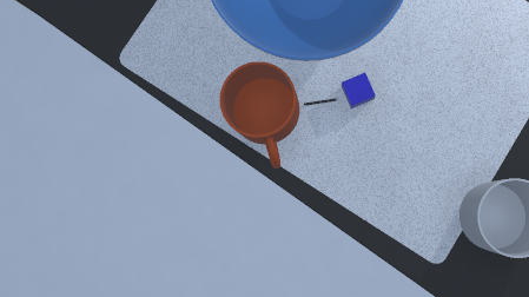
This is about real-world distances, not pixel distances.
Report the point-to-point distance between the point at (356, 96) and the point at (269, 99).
11.8 centimetres
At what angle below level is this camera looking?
83 deg
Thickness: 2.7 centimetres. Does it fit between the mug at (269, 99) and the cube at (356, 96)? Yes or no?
yes
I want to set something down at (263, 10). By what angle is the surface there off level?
42 deg
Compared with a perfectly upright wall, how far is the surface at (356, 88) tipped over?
90 deg
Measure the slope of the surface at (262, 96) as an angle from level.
0 deg
